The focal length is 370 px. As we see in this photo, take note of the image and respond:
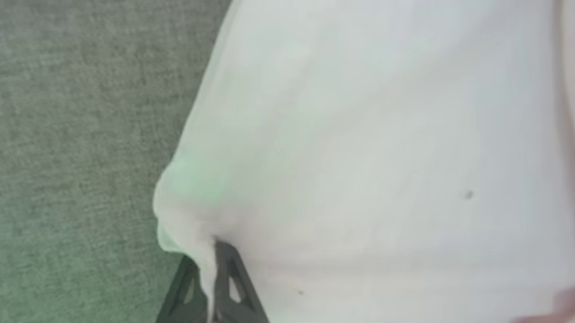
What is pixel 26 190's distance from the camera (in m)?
0.074

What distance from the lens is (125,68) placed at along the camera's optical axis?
7.8cm

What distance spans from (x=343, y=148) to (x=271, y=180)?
2.0cm

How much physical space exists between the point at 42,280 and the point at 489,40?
12.9 centimetres

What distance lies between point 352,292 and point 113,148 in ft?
0.253

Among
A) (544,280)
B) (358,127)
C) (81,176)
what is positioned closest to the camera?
(81,176)

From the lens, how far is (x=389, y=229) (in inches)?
4.23

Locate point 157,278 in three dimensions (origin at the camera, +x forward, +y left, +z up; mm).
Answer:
(89, 34, -31)

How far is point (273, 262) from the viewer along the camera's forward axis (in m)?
0.098

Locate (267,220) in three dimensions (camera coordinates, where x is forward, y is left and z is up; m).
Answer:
(0.096, 0.005, -0.015)

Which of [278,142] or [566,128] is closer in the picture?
[278,142]

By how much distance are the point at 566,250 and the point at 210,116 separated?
11.8 cm

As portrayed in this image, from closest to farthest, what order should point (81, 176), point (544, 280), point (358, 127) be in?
point (81, 176) → point (358, 127) → point (544, 280)

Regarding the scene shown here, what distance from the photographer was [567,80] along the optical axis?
113 millimetres

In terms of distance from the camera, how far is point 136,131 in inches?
3.19

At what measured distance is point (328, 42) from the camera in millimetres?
91

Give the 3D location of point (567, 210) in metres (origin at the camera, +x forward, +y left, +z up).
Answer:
(0.124, -0.084, -0.015)

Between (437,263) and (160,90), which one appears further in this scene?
(437,263)

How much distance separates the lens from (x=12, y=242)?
0.075 meters

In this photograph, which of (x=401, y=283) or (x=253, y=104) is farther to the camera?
(x=401, y=283)

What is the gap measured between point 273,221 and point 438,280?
5.7 centimetres

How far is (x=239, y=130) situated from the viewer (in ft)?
0.292
